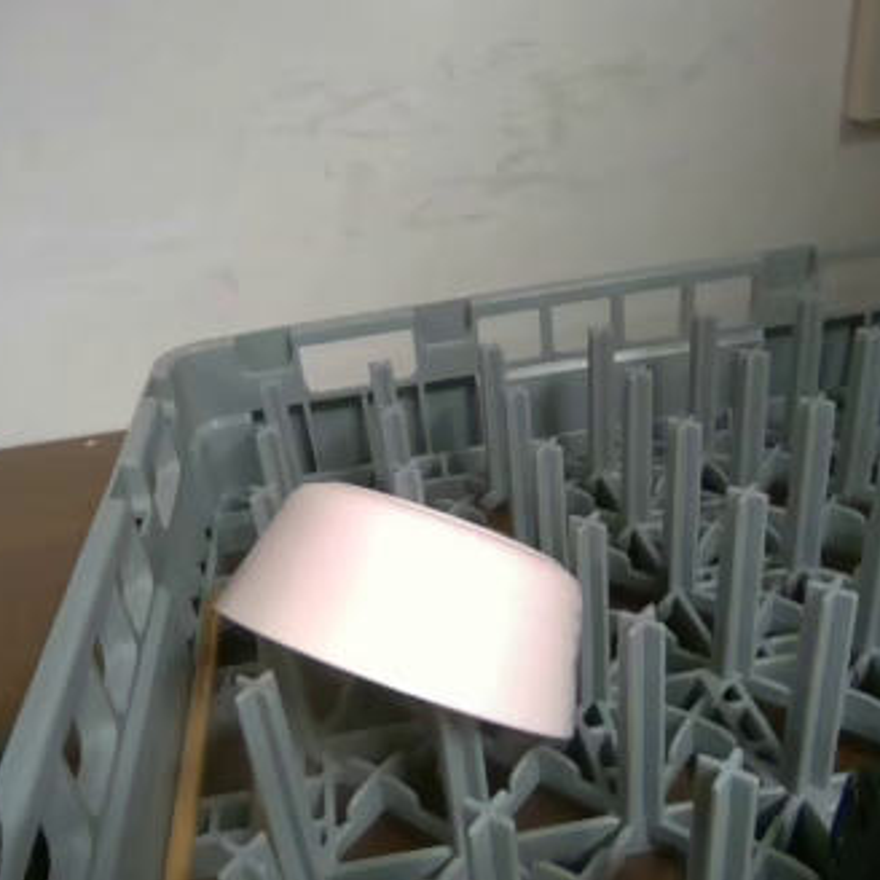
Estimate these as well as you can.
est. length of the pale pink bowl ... 10.0 centimeters
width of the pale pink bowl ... 5.0 centimeters
